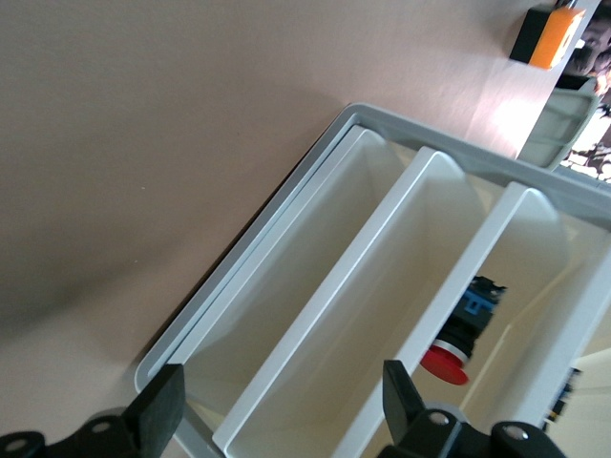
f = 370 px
Input: When you look at this picture and think about how far things are from the camera, which would you say is nearer, point (233, 341) or the red-capped button? Write 'not visible' for anything that's not in the picture.
Output: the red-capped button
